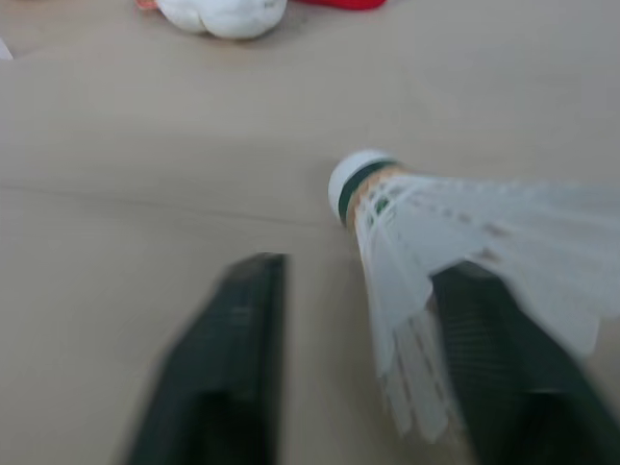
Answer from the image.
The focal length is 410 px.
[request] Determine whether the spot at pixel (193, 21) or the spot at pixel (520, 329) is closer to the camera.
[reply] the spot at pixel (520, 329)
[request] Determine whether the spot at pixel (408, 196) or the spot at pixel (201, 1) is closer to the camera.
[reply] the spot at pixel (408, 196)
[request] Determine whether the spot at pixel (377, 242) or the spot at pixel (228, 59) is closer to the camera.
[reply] the spot at pixel (377, 242)
